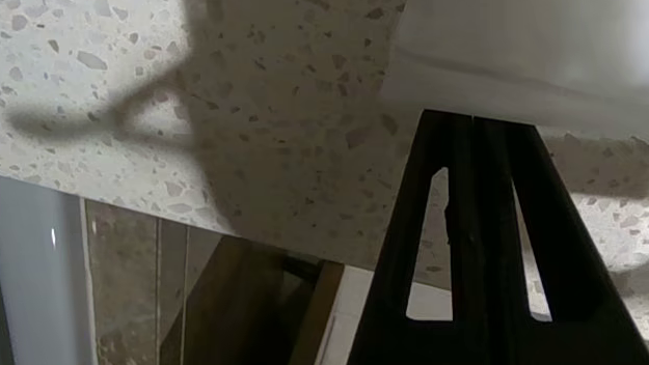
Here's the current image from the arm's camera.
<question>Is it the case that the spot at pixel x=28, y=175 is closer to the camera than the spot at pixel x=102, y=274? Write 1 for yes and 0 for no.</question>
<answer>1</answer>
<question>Please report the distance between the lens and the spot at pixel x=47, y=254. Report lengths in m. Round it.</question>
<answer>roughly 0.58 metres</answer>
<question>How far is the spot at pixel x=85, y=135 from where the picture was taken? Report lengths in m. Round it.</question>
<answer>roughly 0.19 metres</answer>
<question>distance the spot at pixel x=78, y=250 and the spot at pixel x=37, y=122
Report lengths in m. Round it.</question>
<answer>roughly 0.44 metres</answer>
<question>Compared with the spot at pixel x=78, y=250, is the spot at pixel x=157, y=142 farther from the camera? Write 1 for yes and 0 for no.</question>
<answer>0</answer>
